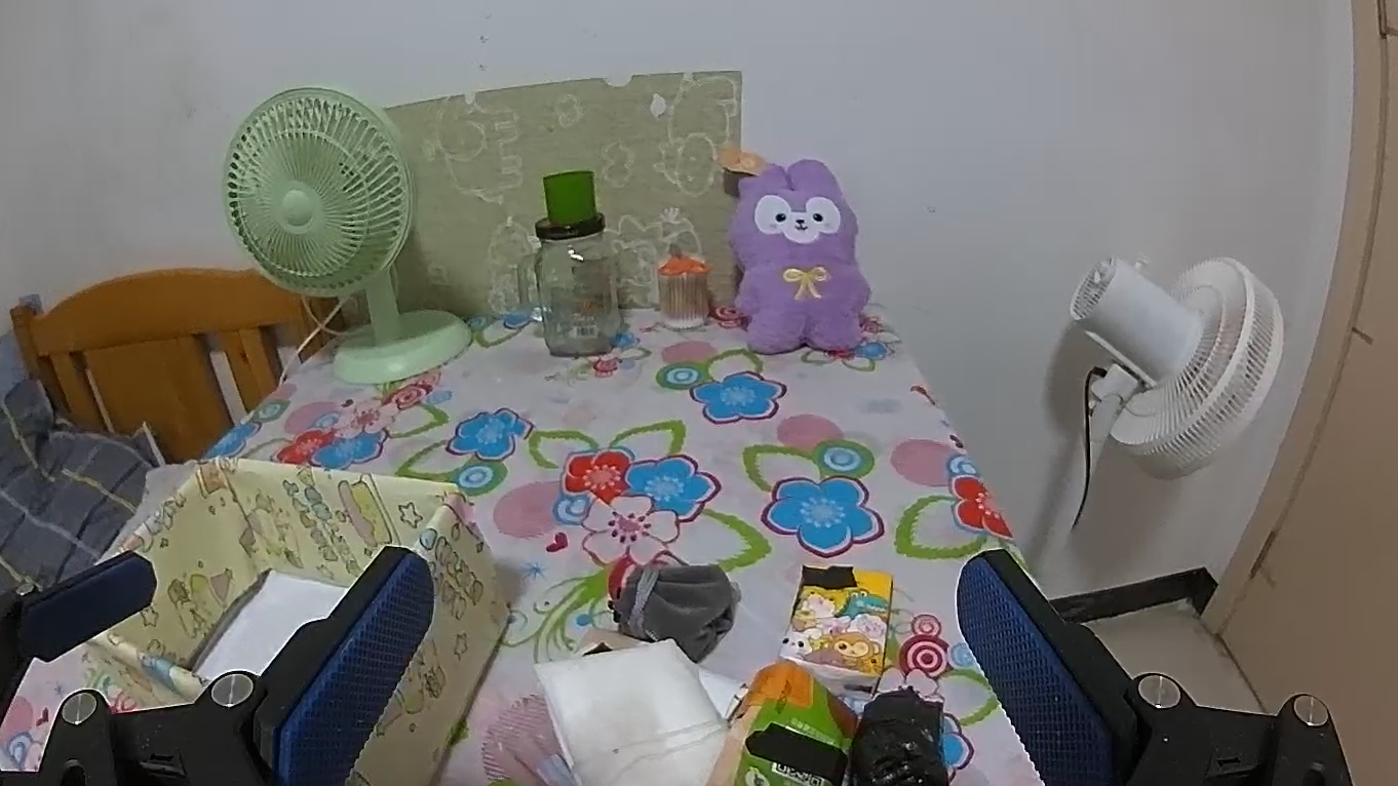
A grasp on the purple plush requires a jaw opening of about 12cm.
